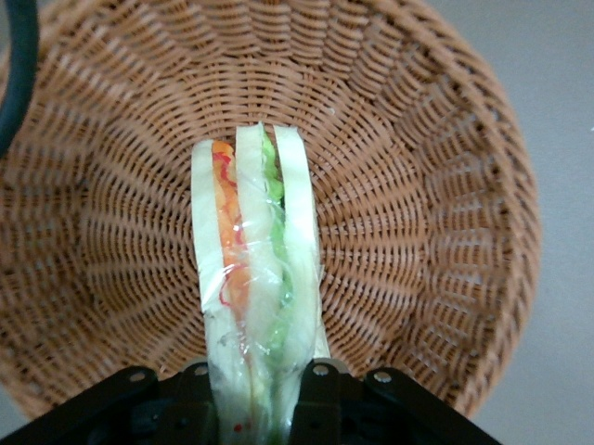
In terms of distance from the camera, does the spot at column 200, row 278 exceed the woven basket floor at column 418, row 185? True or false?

False

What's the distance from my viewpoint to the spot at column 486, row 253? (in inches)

It's 7.3 inches away.

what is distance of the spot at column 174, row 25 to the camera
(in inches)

The camera is 7.2 inches from the spot at column 174, row 25.

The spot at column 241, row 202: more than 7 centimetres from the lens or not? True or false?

True

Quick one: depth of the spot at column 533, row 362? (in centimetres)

Roughly 24.6 centimetres.

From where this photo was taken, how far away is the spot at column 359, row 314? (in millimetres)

That's 223 millimetres.

